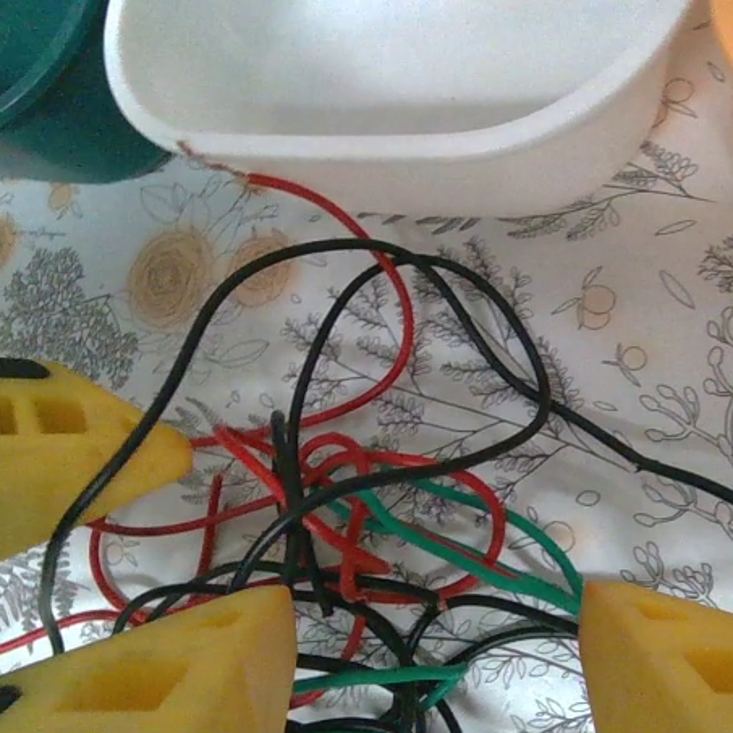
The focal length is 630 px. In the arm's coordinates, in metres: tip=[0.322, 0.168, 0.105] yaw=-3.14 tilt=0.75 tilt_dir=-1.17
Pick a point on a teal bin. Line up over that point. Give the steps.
Teal bin: at (10, 99)
Where the gripper would land: (545, 575)
Error right in the picture ≈ -0.142 m
Error up in the picture ≈ 0.140 m
Picture right, in the arm's axes = (cos(yaw), sin(yaw)) = (cos(-3.14), sin(-3.14)) = (-1.000, -0.002)
Picture up, in the arm's axes = (-sin(yaw), cos(yaw)) = (0.002, -1.000)
Move = error right × picture right + error up × picture up = -0.142 × (-1.000, -0.002) + 0.140 × (0.002, -1.000) = (0.142, -0.140) m
Target = tip + move = (0.322, 0.168) + (0.142, -0.140) = (0.464, 0.028) m
Length of the move = √(0.142² + (-0.140)²) = 0.199 m
Lined up before moving (within 0.02 m)? 0.199 ≥ 0.02, so no
